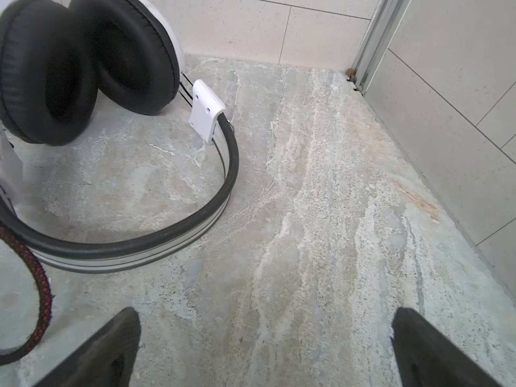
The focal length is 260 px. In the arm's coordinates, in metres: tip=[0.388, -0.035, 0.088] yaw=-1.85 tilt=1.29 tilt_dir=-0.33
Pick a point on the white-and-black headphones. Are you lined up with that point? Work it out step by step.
White-and-black headphones: at (37, 53)
Spot straight below the gripper: (237, 376)
Error right in the picture ≈ -0.148 m
Error up in the picture ≈ 0.138 m
Picture right, in the arm's axes = (cos(yaw), sin(yaw)) = (cos(-1.85), sin(-1.85)) = (-0.276, -0.961)
Picture up, in the arm's axes = (-sin(yaw), cos(yaw)) = (0.961, -0.276)
Move = error right × picture right + error up × picture up = -0.148 × (-0.276, -0.961) + 0.138 × (0.961, -0.276) = (0.173, 0.104) m
Goal = tip + move = (0.388, -0.035) + (0.173, 0.104) = (0.561, 0.069) m
Length of the move = √(0.173² + 0.104²) = 0.202 m
Lined up (within 0.02 m)? 0.202 ≥ 0.02, so no
